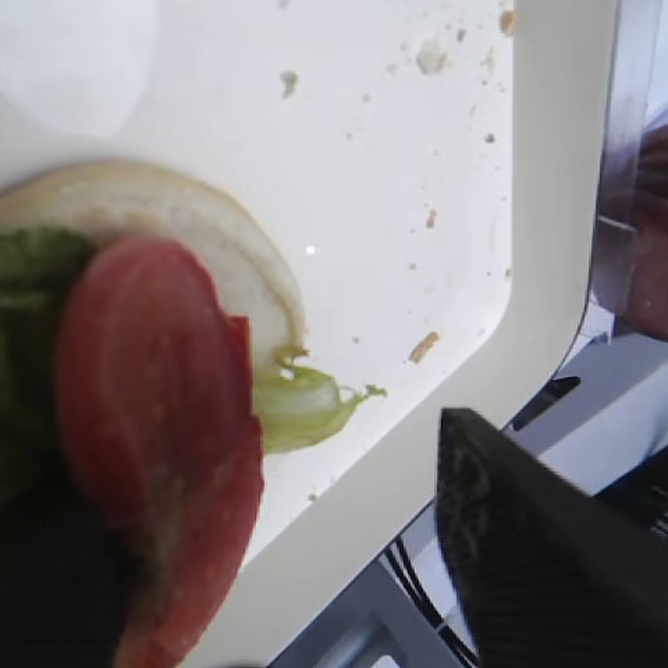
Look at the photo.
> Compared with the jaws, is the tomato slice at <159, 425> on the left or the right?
Left
